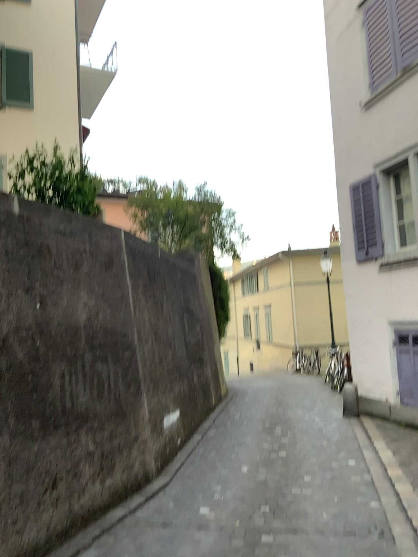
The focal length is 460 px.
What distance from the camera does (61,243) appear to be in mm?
4113

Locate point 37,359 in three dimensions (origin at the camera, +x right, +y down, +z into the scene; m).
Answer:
(-1.32, 0.63, 3.55)

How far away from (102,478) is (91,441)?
1.15 feet

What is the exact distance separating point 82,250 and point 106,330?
2.73 feet

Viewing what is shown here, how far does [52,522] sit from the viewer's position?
3381mm

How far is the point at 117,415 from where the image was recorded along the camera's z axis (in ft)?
15.0

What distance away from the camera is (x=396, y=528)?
3611mm

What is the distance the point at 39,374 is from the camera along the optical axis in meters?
3.54

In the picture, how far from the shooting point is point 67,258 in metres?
4.17

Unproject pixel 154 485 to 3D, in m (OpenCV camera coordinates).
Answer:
(-0.56, 2.13, 4.74)

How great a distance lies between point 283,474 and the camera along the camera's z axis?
4832mm

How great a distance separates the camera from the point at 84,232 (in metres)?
4.45

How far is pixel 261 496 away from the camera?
4.29 metres

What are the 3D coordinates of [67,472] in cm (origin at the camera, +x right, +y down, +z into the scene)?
(-112, 154, 365)
